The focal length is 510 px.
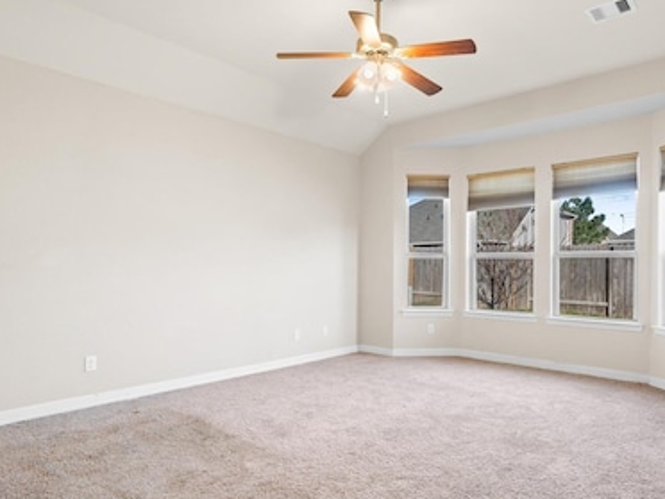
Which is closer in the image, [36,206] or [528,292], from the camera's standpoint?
[36,206]

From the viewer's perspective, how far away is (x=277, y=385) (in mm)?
4861

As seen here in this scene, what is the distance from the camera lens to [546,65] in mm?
4515

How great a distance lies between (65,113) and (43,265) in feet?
3.89

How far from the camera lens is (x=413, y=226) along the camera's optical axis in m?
6.68

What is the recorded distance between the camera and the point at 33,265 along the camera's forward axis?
399 cm

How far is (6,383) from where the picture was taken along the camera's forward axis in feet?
12.5

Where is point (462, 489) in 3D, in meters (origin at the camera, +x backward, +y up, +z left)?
(-2.58, -1.23, -0.67)

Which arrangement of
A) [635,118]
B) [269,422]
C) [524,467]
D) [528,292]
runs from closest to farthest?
[524,467]
[269,422]
[635,118]
[528,292]

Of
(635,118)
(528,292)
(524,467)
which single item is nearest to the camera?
(524,467)

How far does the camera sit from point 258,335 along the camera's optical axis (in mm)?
5475

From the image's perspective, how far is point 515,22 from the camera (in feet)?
12.4

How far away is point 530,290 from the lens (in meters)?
5.92

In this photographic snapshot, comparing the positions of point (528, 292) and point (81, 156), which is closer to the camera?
point (81, 156)

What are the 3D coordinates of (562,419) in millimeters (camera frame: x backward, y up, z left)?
(-3708, -1270, -1724)

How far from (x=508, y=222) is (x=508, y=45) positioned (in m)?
2.51

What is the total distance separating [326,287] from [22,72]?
3.63 meters

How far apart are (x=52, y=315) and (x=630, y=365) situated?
5.18 metres

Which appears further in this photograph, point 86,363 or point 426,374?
point 426,374

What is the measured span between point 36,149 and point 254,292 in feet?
7.66

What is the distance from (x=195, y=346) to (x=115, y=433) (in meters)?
1.43

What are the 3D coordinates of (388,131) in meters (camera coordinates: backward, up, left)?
(-6.47, 1.48, -0.73)

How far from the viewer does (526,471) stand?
279 centimetres
